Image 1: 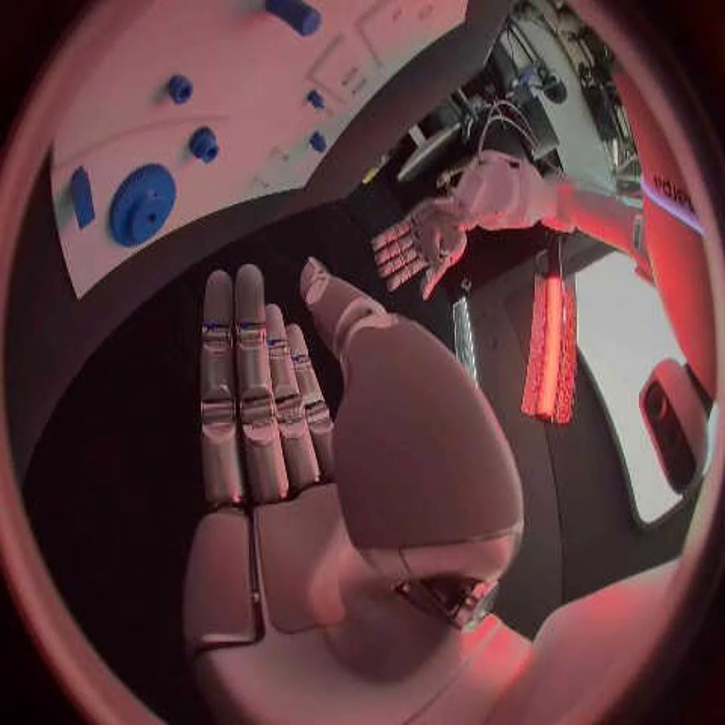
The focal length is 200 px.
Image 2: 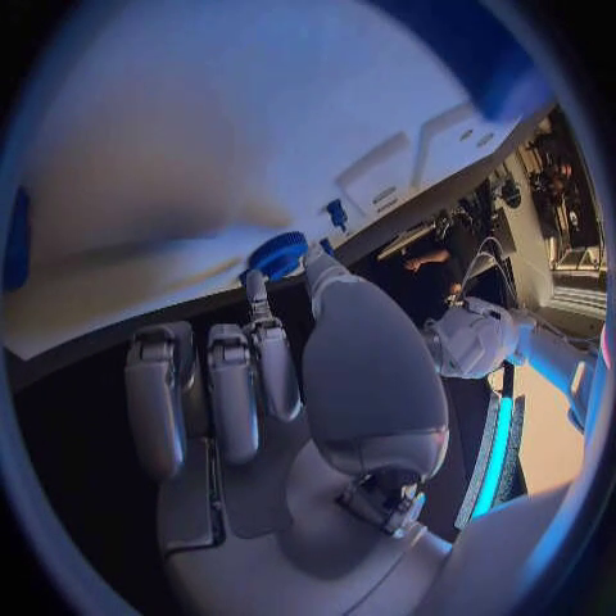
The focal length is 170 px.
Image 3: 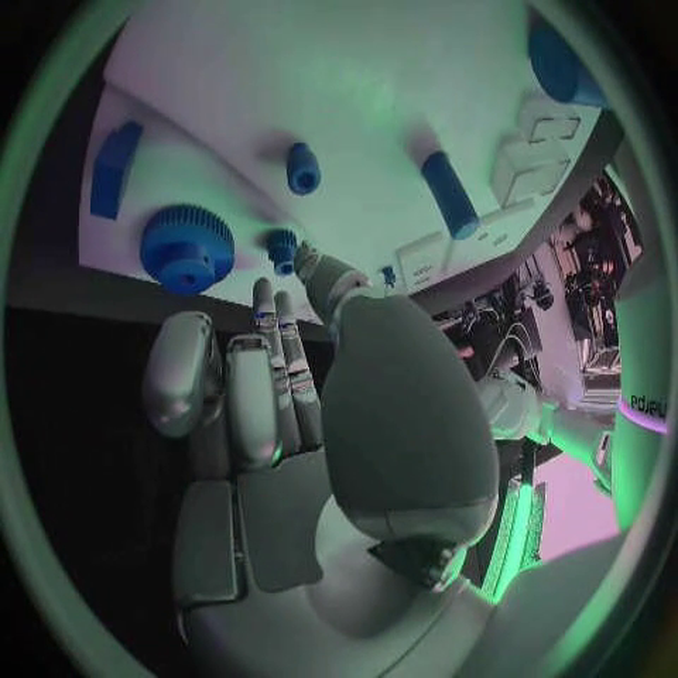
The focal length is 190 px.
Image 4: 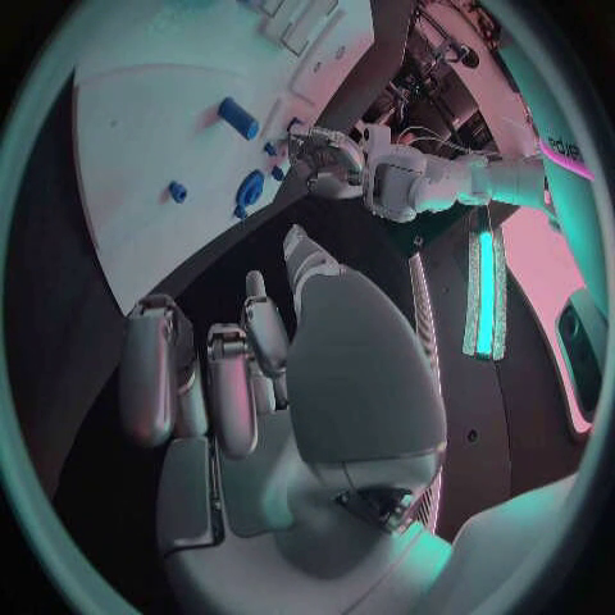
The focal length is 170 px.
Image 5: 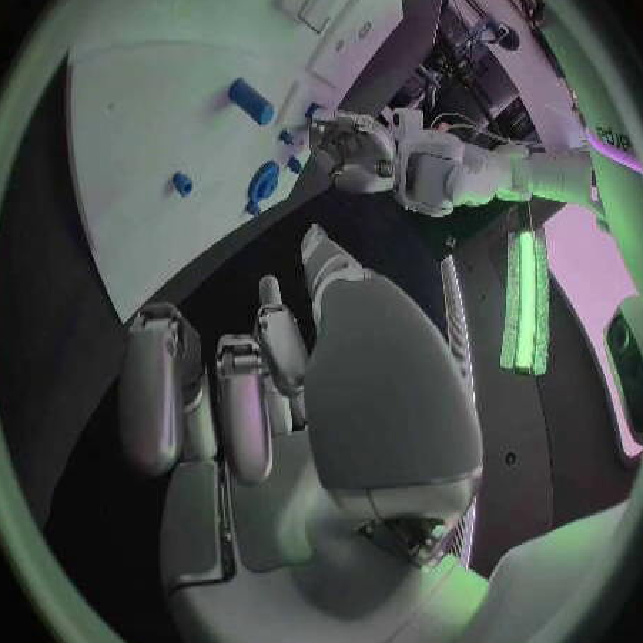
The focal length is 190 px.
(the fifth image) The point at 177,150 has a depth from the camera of 95 mm.
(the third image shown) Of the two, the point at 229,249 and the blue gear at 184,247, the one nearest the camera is the blue gear at 184,247.
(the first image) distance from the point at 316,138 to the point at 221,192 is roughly 163 mm
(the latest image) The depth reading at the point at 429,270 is 2097 mm.
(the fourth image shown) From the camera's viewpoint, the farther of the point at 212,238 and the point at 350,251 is the point at 350,251.
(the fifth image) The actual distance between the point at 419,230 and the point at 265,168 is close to 2681 mm.
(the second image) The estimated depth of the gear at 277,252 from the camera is 150 mm.
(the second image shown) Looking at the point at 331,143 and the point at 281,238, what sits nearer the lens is the point at 331,143.
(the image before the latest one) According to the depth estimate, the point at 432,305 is 1719 mm from the camera.
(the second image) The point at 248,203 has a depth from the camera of 82 mm.
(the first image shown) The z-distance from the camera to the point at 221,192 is 182 mm.
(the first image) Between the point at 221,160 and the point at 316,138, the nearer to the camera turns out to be the point at 221,160.
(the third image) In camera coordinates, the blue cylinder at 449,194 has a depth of 81 mm.
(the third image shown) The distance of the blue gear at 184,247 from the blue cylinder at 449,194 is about 146 mm.
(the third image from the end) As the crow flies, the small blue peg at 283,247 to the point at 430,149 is 98 mm.
